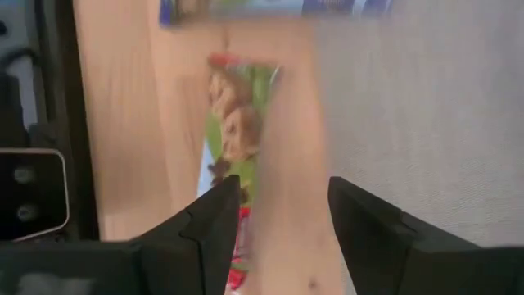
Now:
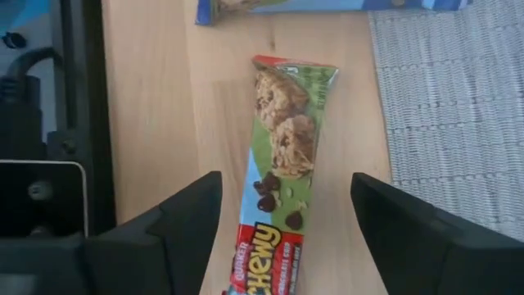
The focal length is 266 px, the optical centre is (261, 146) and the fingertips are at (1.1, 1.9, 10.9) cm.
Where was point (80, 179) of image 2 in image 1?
[61, 166]
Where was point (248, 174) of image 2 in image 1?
[203, 158]
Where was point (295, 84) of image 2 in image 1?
[242, 82]
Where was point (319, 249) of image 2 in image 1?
[266, 219]
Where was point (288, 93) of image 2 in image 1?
[236, 90]
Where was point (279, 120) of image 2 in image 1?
[228, 113]
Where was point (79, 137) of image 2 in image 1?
[59, 129]
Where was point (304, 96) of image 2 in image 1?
[249, 92]
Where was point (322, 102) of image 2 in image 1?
[264, 97]
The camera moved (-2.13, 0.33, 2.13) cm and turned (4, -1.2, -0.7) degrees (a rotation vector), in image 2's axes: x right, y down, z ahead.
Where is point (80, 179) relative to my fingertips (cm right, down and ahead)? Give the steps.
In image 1: (61, 166)
Lens distortion: small
Corrected for the turn = (61, 166) rotated by (-4, 1.2, 0.7) degrees = (68, 182)
Parallax in x = 68 - 80 = -12 px
Pixels from centre = 68 - 261 = -193 px
Depth = (focal length × move right - pixels from centre × move ahead) / parallax = (266 × (-2.13) - (-193) × 2.13) / (-12) = (-566.58 - (-411.09)) / (-12) = -155.49 / (-12) = 13.0 cm
Right of the camera = (x - centre x) × depth / focal length = (80 - 261) × 13.0 / 266 = -8.8 cm
Down from the camera = (y - centre y) × depth / focal length = (179 - 146) × 13.0 / 266 = 1.6 cm
Offset = (right, down, depth) - fingertips = (-8.8, 1.6, 13.0) - (1.1, 1.9, 10.9) = (-9.9, -0.3, 2.1) cm
Would closing now pinch that exact spot? no
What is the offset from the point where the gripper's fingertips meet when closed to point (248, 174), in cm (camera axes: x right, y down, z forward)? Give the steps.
In image 1: (203, 158)
Lens distortion: small
Corrected for the turn = (203, 158) rotated by (-4, 1.2, 0.7) degrees = (208, 176)
Parallax in x = 208 - 248 = -40 px
Pixels from centre = 208 - 261 = -53 px
Depth = (focal length × move right - pixels from centre × move ahead) / parallax = (266 × (-2.13) - (-53) × 2.13) / (-40) = (-566.58 - (-112.89)) / (-40) = -453.69 / (-40) = 11.3 cm
Right of the camera = (x - centre x) × depth / focal length = (248 - 261) × 11.3 / 266 = -0.6 cm
Down from the camera = (y - centre y) × depth / focal length = (174 - 146) × 11.3 / 266 = 1.2 cm
Offset = (right, down, depth) - fingertips = (-0.6, 1.2, 11.3) - (1.1, 1.9, 10.9) = (-1.7, -0.7, 0.4) cm
Would closing now pinch that exact spot? maybe
